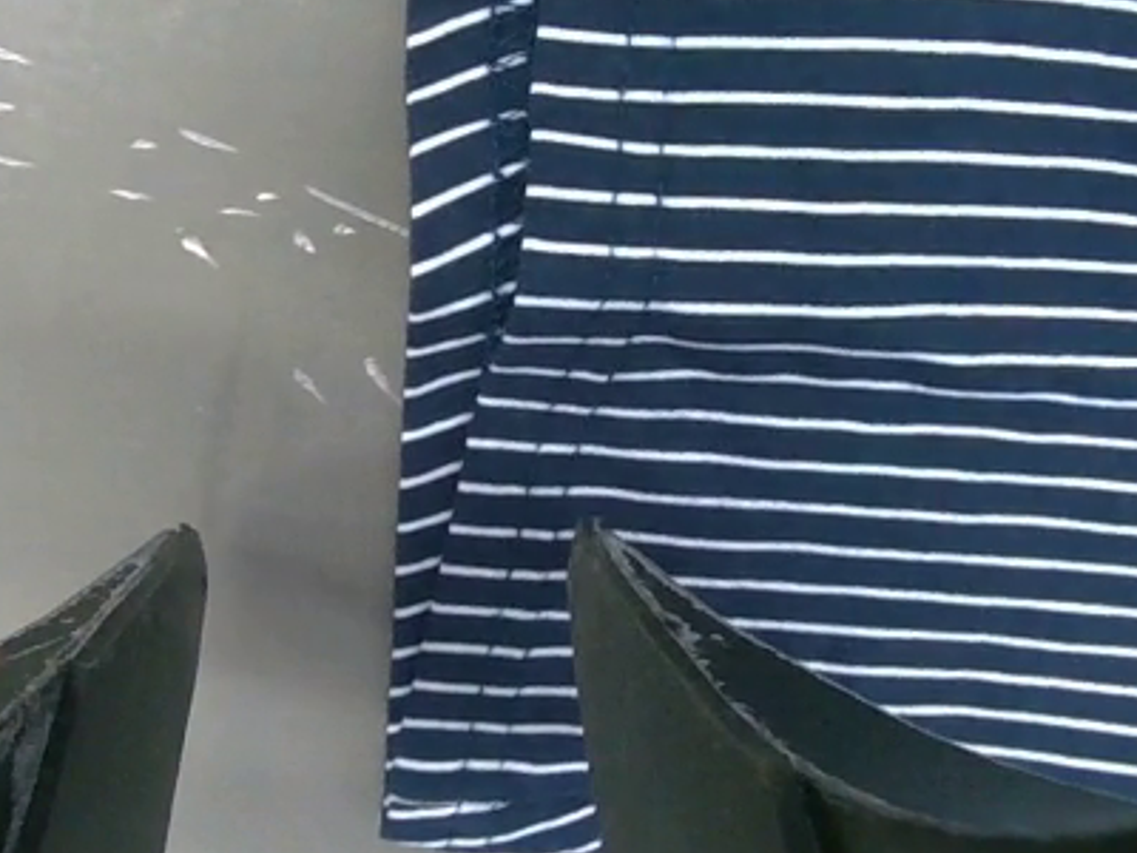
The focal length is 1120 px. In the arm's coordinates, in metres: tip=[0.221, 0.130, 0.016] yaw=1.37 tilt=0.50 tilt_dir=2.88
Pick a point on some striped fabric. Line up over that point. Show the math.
Striped fabric: pixel (862, 63)
Spot straight below the gripper: (383, 546)
Error right in the image ≈ 0.054 m
Error up in the image ≈ 0.064 m
Image right, in the arm's axes = (cos(yaw), sin(yaw)) = (cos(1.37), sin(1.37)) = (0.199, 0.980)
Image up, in the arm's axes = (-sin(yaw), cos(yaw)) = (-0.980, 0.199)
Move = error right · image right + error up · image up = 0.054 · (0.199, 0.980) + 0.064 · (-0.980, 0.199) = (-0.052, 0.066) m
Goal = tip + move = (0.221, 0.130) + (-0.052, 0.066) = (0.169, 0.196) m
Distance to move = √((-0.052)² + 0.066²) = 0.084 m
Lined up already (within 0.02 m)? 0.084 ≥ 0.02, so no
